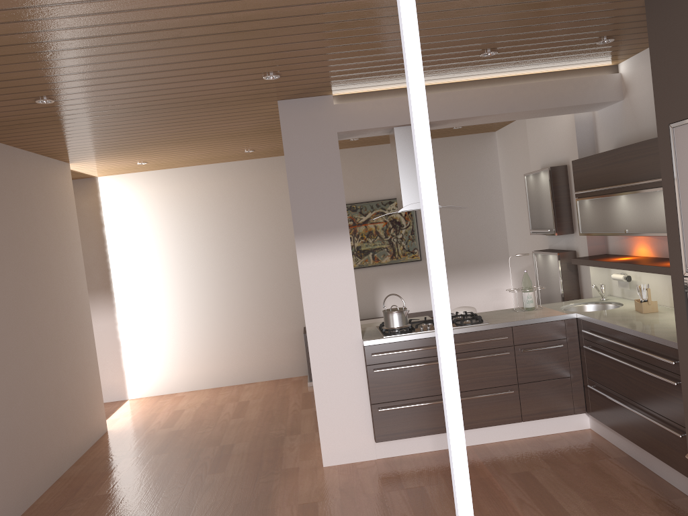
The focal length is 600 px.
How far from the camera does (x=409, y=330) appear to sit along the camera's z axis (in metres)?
4.41

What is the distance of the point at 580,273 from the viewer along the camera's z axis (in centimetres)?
516

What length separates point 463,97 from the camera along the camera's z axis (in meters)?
4.36

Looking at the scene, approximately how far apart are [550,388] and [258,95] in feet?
9.78

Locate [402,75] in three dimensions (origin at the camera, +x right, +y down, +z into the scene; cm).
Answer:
(39, -122, 399)

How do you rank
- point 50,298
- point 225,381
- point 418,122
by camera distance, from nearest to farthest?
1. point 418,122
2. point 50,298
3. point 225,381

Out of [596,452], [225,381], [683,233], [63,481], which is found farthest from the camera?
[225,381]

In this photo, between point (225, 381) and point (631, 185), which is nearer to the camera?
point (631, 185)

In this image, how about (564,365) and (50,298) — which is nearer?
(564,365)

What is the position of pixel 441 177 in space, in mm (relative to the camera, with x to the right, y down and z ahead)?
(1195, -997, 7337)

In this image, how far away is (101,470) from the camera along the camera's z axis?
490 centimetres

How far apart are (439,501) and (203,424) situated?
9.59 feet

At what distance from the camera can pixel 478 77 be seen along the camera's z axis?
432 centimetres

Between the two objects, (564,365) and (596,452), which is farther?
(564,365)

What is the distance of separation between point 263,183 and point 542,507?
4926 millimetres

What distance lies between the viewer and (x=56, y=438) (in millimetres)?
4888

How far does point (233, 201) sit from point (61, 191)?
6.79ft

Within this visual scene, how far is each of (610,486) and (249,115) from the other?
3583 millimetres

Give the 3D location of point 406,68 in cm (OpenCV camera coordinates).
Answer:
(10, -30, 93)

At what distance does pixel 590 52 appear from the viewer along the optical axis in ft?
13.1

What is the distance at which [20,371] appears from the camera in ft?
14.6

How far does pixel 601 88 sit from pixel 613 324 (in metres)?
1.79

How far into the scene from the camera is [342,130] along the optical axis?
4.32 metres
